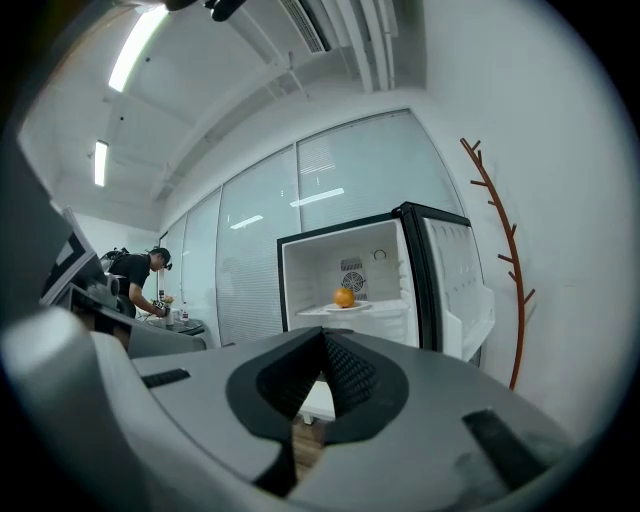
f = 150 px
Relative to the camera, the point at column 274, row 222 sits at a depth of 118.6cm.
Going straight from the point at column 355, row 349 to the point at column 272, row 124 covers 220.8cm.
The picture puts the point at column 355, row 349 at a depth of 7.0cm.
Comparing the point at column 413, row 233 and the point at column 274, row 255, the more distant object is the point at column 274, row 255.
The point at column 272, row 124 has a depth from the camera of 146.1cm.
